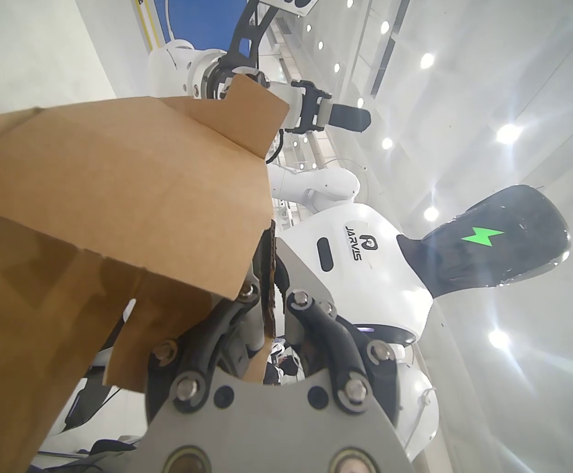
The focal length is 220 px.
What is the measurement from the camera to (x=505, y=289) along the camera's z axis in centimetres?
308.8

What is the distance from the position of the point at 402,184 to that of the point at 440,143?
952 mm

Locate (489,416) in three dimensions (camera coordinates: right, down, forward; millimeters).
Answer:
(3170, 2788, 3146)

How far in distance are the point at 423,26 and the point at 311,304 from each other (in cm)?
575.6

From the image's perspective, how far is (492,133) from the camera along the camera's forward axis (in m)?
3.207

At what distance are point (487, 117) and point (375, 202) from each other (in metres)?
2.366

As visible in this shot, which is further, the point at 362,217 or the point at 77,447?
the point at 77,447

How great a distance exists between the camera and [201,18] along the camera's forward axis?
2187 millimetres

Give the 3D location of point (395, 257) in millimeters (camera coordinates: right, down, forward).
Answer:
(196, 39, 403)

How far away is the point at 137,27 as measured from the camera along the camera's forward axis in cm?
196.7

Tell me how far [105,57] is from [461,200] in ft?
15.804

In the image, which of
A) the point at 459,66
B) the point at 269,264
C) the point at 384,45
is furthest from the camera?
the point at 384,45

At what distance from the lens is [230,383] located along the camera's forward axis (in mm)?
59

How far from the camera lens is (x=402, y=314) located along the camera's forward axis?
37.4 cm

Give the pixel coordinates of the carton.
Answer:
[107, 178]

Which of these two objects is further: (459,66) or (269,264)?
(459,66)

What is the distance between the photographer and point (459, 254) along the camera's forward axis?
42.1 cm

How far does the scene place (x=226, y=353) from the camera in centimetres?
7.5
